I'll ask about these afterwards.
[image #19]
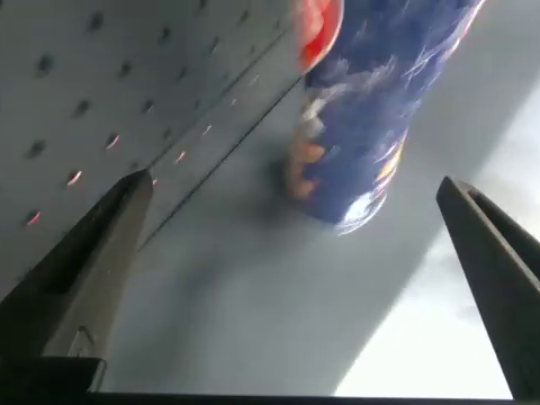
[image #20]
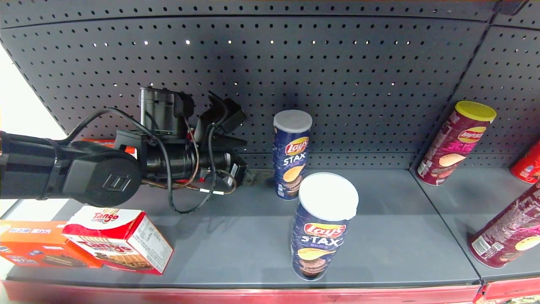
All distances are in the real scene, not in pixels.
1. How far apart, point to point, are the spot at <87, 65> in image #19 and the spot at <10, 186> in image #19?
Just about 55 millimeters.
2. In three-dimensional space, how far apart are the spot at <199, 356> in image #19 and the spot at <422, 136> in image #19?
Best guess: 217 millimeters.
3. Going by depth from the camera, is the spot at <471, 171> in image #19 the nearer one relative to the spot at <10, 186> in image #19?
no
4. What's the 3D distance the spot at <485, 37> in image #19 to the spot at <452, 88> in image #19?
Around 72 millimeters, point to point.
